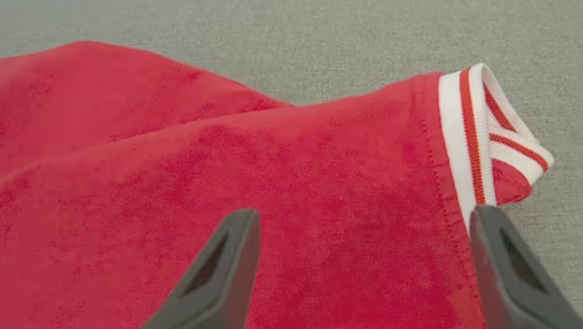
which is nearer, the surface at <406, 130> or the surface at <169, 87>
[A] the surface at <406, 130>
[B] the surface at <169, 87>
A
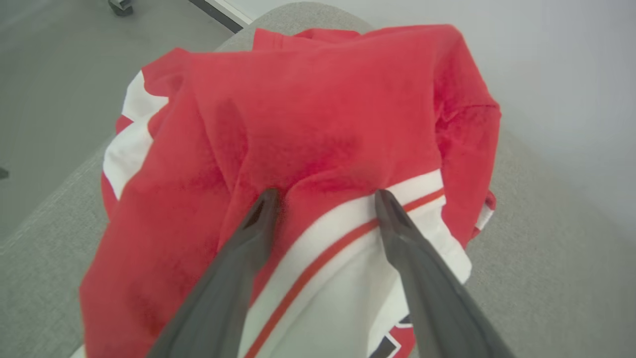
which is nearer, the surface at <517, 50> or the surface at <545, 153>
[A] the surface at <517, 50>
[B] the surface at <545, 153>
A
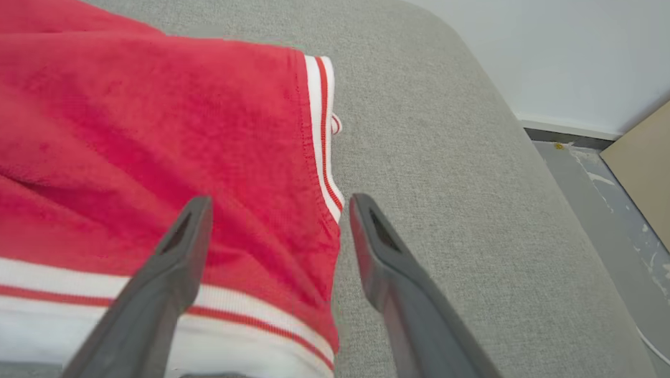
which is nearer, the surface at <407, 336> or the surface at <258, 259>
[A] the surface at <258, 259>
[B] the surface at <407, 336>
B
